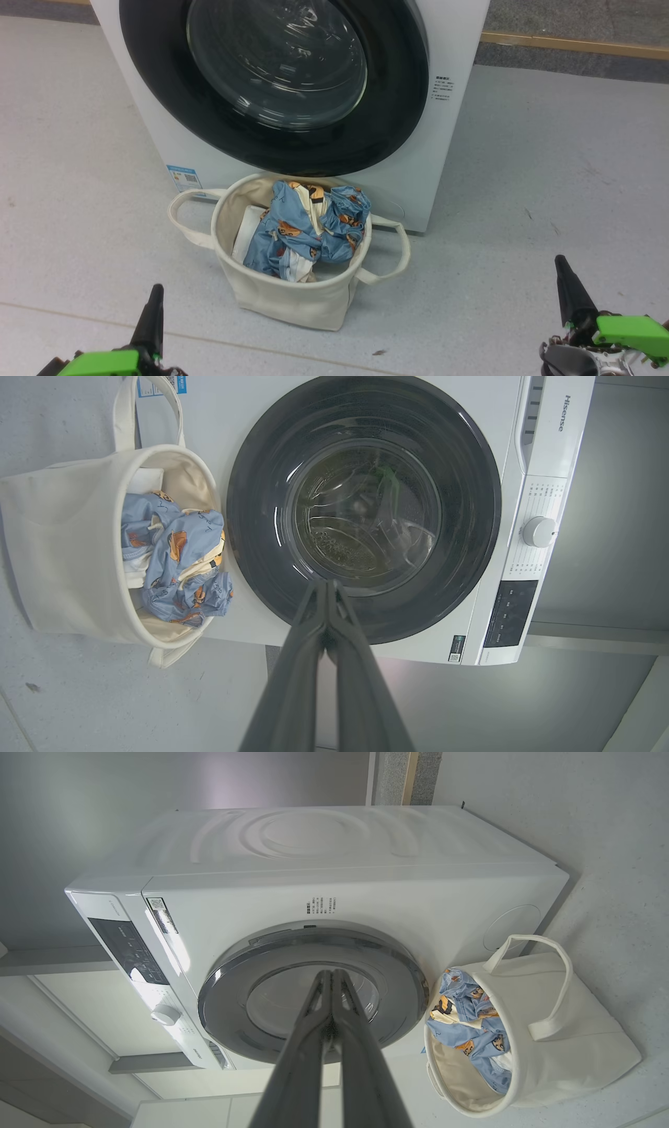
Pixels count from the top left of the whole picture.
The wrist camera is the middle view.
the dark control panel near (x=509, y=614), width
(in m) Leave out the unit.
0.077
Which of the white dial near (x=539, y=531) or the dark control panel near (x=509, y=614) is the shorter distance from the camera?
white dial
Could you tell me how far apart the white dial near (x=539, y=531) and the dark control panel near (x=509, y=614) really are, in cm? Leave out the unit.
18.7
